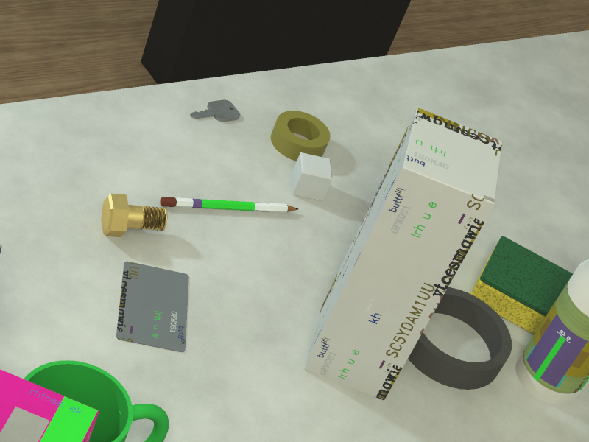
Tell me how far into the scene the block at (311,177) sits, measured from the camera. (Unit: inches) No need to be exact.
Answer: 45 in
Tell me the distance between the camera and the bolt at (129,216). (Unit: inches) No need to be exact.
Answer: 41 in
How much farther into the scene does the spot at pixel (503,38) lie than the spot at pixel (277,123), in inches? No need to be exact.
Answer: 91 in
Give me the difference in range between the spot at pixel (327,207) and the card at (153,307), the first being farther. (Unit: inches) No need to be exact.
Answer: 6 in
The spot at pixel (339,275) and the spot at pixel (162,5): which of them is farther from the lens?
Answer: the spot at pixel (162,5)
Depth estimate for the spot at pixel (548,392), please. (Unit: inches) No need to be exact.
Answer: 42 in
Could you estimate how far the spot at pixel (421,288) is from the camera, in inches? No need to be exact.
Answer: 37 in
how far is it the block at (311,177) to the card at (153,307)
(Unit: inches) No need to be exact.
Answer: 9 in
